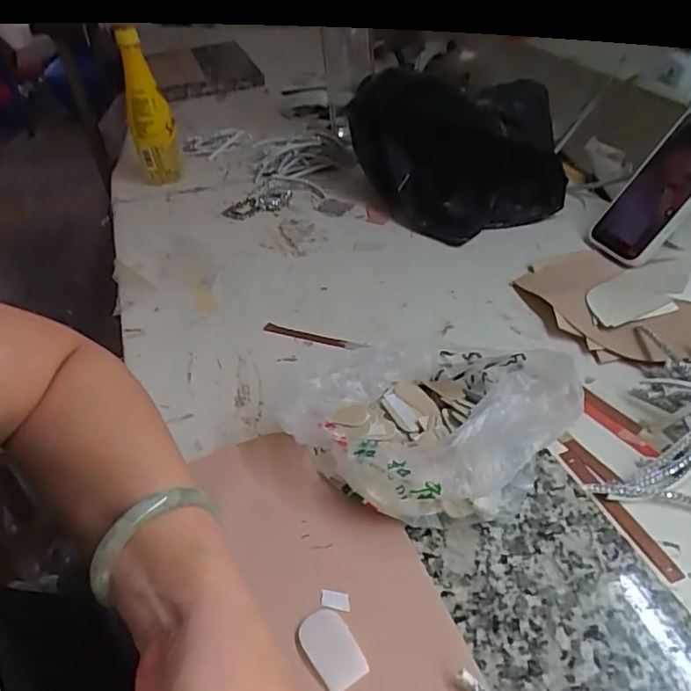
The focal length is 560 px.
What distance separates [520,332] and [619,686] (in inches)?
12.56

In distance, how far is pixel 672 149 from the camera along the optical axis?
2.014 feet

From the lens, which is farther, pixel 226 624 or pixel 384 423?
pixel 384 423

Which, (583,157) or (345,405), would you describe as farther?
(583,157)

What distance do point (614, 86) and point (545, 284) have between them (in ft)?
1.58

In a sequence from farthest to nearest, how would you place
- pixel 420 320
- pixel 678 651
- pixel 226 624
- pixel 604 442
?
1. pixel 420 320
2. pixel 604 442
3. pixel 678 651
4. pixel 226 624

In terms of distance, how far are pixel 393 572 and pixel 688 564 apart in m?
0.19

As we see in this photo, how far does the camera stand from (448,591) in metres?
0.33

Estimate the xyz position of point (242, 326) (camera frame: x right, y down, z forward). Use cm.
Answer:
(-10.7, -2.0, 58.5)

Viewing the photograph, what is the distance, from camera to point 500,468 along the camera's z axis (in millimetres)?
329

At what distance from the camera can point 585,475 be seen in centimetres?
41.9

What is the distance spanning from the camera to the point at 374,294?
25.34 inches

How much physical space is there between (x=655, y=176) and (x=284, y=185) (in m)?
0.49

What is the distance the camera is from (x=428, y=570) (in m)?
0.34

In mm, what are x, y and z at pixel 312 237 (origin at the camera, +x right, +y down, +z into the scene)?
(-42, -137, 715)

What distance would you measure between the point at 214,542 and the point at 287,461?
0.458 ft

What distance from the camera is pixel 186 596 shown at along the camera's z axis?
24.1 centimetres

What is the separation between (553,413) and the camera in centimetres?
35.0

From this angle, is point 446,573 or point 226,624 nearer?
point 226,624

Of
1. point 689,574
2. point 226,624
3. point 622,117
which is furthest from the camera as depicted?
point 622,117

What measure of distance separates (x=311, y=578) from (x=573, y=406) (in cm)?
19.1

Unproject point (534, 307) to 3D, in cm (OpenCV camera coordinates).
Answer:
(19.0, -3.8, 56.7)

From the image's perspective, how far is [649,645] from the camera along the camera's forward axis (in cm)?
29.9
